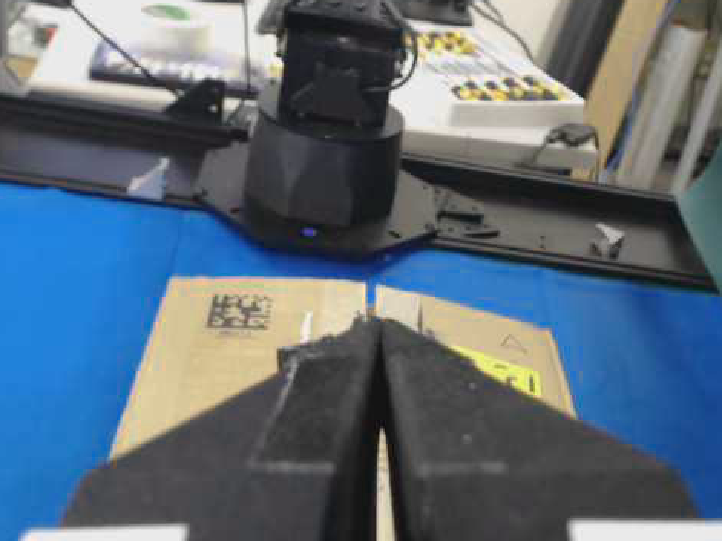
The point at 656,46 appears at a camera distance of 291.1 cm.
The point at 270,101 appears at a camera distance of 79.1 cm.
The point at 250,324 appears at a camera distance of 48.5 cm.
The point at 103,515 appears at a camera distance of 8.8 cm.
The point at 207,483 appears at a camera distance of 9.5 cm.
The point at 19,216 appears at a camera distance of 76.5 cm.
